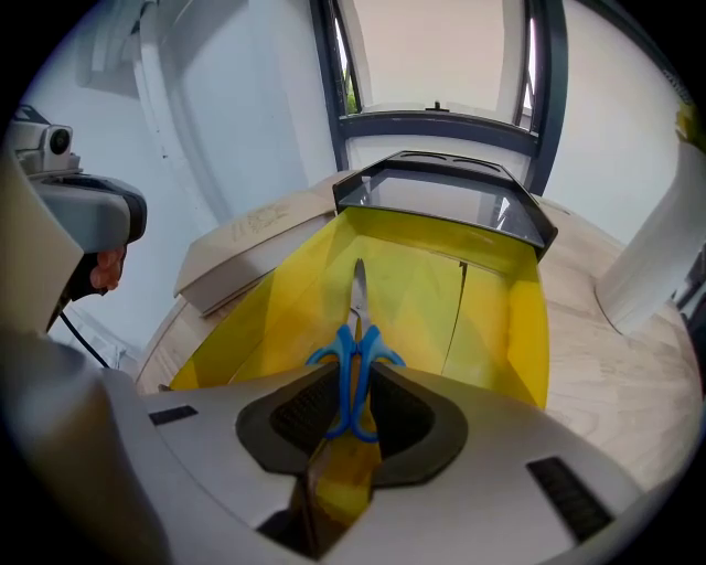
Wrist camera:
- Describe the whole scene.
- In a fisheye view, a grey and black gripper holds blue-handled scissors above an open yellow container on a light wood-look table. A pale box sits to the left of the container and a white cylindrical object stands to the right. Behind the table are white walls and a dark-framed window, and part of another device with a hand on it shows at the left.
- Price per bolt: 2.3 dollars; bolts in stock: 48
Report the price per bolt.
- The price per bolt is 2.3 dollars.
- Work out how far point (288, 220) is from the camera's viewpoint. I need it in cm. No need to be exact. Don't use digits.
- Nineteen centimetres.
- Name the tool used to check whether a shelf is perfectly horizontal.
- A spirit level
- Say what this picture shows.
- A gripper holds a pair of blue-handled scissors over a yellow container on a light wooden table.
